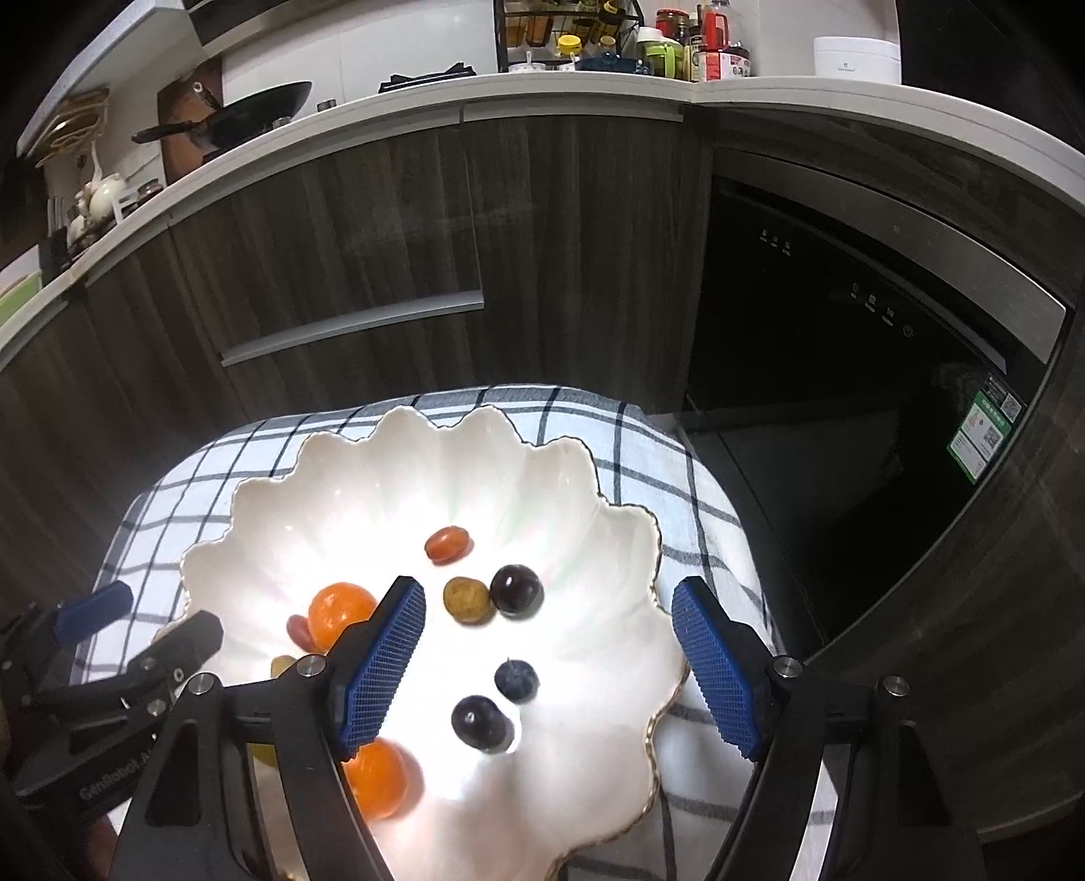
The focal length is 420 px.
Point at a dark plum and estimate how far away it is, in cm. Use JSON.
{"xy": [514, 588], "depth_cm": 21.3}
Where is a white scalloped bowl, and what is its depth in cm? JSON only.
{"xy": [356, 512], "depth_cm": 26.1}
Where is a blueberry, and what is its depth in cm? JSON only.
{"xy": [517, 680], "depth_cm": 18.4}
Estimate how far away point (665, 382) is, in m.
0.898
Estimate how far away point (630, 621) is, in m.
0.177
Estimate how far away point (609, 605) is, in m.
0.192
